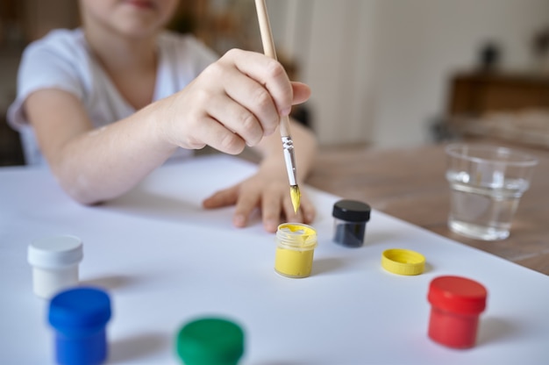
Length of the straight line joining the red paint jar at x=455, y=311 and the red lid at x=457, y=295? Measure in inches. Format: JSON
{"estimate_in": 0.4}

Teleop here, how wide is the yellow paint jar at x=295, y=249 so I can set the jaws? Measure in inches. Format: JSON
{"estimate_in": 1.0}

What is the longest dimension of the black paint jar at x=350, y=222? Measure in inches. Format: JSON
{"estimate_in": 1.4}

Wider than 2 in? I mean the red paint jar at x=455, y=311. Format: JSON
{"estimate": false}

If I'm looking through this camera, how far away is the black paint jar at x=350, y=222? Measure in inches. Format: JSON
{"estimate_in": 24.7}

